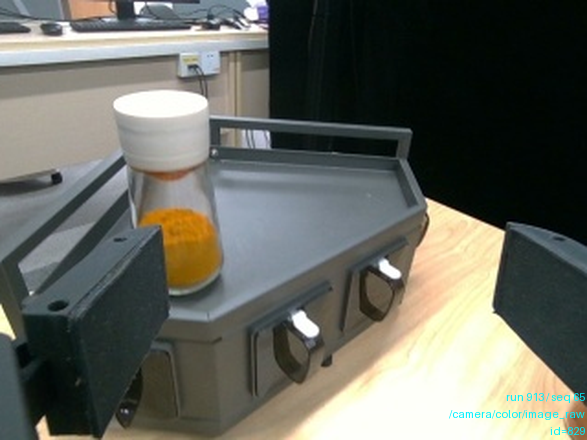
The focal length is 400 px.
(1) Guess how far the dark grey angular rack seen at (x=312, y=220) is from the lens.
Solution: 35.8 cm.
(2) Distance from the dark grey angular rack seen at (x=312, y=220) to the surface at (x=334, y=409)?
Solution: 16.3 cm.
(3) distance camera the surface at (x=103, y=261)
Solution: 7.9 cm.
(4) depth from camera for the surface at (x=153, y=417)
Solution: 29.0 cm.
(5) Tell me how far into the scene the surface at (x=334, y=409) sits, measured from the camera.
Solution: 33.7 cm.
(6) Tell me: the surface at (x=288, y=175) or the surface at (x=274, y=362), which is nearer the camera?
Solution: The surface at (x=274, y=362).
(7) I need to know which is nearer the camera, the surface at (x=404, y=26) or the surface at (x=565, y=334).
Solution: The surface at (x=565, y=334).
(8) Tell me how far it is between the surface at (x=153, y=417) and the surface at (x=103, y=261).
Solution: 26.1 cm.
